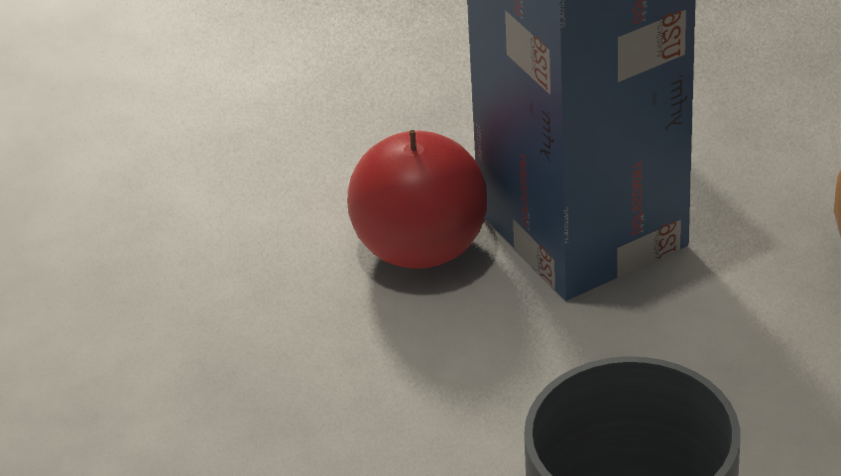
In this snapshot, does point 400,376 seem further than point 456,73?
No

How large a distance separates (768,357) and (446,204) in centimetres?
15.4

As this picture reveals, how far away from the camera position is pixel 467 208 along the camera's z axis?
1028 millimetres

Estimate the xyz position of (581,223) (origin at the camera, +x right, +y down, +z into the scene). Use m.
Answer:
(0.070, -0.006, 1.012)

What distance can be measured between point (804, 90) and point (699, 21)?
77 millimetres

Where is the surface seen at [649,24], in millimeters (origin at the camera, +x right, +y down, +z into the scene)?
(95, -88, 964)

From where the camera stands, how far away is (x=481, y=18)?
1.001 meters

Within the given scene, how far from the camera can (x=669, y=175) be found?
1.025 metres

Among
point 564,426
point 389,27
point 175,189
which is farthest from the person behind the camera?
point 389,27

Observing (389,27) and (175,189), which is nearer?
(175,189)

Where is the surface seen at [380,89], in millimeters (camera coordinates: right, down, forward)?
(-20, -74, 1161)

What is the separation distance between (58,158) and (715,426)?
400mm

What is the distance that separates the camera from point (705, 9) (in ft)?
3.928

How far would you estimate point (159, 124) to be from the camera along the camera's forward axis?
3.772 feet

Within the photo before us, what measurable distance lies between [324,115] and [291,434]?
218 mm

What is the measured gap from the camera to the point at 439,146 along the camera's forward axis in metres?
1.034

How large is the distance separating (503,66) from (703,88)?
0.591 feet

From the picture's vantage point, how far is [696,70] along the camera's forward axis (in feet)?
3.801

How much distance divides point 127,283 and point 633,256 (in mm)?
230

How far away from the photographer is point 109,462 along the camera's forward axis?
0.978m

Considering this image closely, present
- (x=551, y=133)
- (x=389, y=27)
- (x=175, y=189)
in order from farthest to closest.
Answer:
(x=389, y=27)
(x=175, y=189)
(x=551, y=133)

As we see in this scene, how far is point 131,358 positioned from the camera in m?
1.025

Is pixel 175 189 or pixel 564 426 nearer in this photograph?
pixel 564 426
